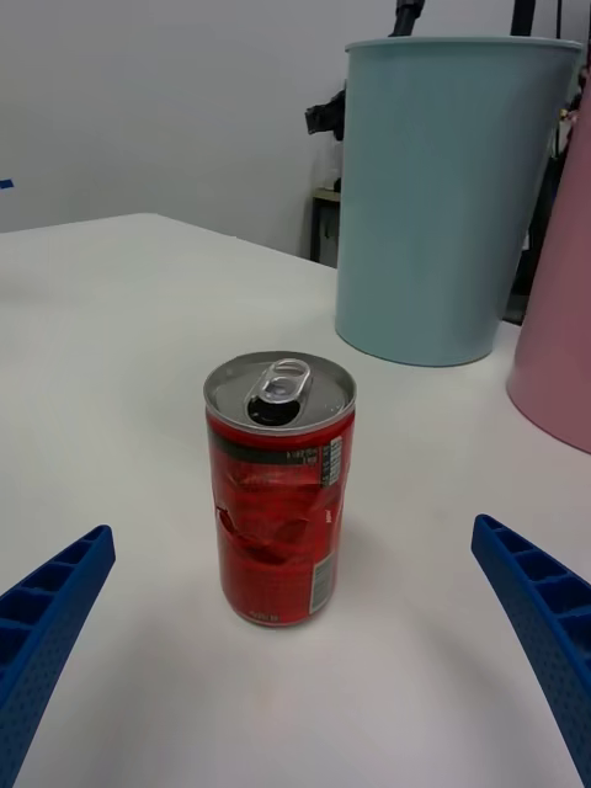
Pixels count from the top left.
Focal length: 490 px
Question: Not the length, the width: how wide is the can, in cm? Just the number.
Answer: 4.7

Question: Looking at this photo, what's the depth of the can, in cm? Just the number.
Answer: 15.9

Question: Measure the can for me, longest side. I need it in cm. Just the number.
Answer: 11.1

